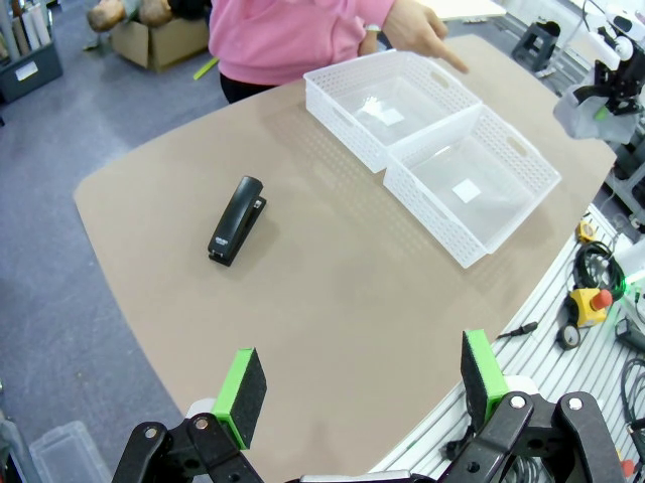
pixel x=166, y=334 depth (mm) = 421
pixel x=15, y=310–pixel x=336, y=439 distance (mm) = 1584
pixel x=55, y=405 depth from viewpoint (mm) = 1042
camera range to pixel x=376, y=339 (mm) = 461
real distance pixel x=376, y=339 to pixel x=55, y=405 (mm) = 1336
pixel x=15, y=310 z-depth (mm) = 1181
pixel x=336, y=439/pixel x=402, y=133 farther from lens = pixel x=402, y=133
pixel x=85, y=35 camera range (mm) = 2234
